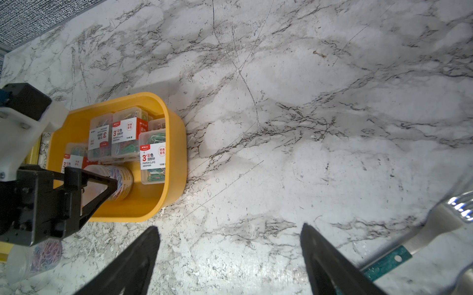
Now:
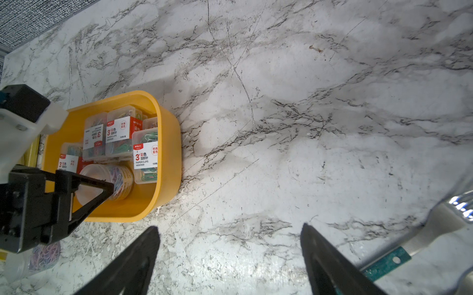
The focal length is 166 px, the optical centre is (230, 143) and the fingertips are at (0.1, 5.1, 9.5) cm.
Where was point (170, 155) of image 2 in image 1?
[176, 156]
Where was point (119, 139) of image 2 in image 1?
[125, 139]
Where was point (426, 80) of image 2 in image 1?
[425, 86]
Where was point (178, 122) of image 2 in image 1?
[183, 123]
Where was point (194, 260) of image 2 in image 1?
[199, 260]
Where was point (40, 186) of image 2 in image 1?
[49, 183]
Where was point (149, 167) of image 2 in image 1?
[156, 167]
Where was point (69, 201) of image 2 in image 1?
[79, 197]
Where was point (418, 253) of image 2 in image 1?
[418, 251]
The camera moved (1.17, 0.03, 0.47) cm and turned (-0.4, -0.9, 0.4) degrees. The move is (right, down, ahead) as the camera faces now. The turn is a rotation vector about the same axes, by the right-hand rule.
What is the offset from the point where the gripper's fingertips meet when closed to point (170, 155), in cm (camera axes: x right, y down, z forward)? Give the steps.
Match in image 1: (176, 156)
Lens distortion: small
Corrected for the turn = (176, 156) rotated by (0.4, 0.9, -0.4) degrees = (179, 155)
Parallax in x = 179 - 170 = 9 px, too small to triangulate
Depth by eye: about 22.6 cm
Right of the camera = (x - centre x) * depth / focal length = (170 - 230) * 22.6 / 166 = -8.2 cm
Down from the camera = (y - centre y) * depth / focal length = (155 - 143) * 22.6 / 166 = 1.6 cm
Offset = (right, down, depth) - fingertips = (-8.2, 1.6, 22.6) - (0.1, 5.1, 9.5) = (-8.3, -3.5, 13.1) cm
Between the fingers? no
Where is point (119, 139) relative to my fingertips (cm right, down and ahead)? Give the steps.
Match in image 1: (125, 139)
Lens distortion: small
Corrected for the turn = (125, 139) rotated by (0.4, 0.9, -0.4) degrees = (129, 139)
Parallax in x = 129 - 119 = 10 px
Pixels from centre = 129 - 230 = -101 px
Depth = (focal length * move right - pixels from centre * move ahead) / parallax = (166 * 1.17 - (-101) * 0.47) / 10 = (194.22 - (-47.47)) / 10 = 241.69 / 10 = 24.2 cm
Right of the camera = (x - centre x) * depth / focal length = (119 - 230) * 24.2 / 166 = -16.2 cm
Down from the camera = (y - centre y) * depth / focal length = (139 - 143) * 24.2 / 166 = -0.6 cm
Offset = (right, down, depth) - fingertips = (-16.2, -0.6, 24.2) - (0.1, 5.1, 9.5) = (-16.3, -5.7, 14.7) cm
Between the fingers? no
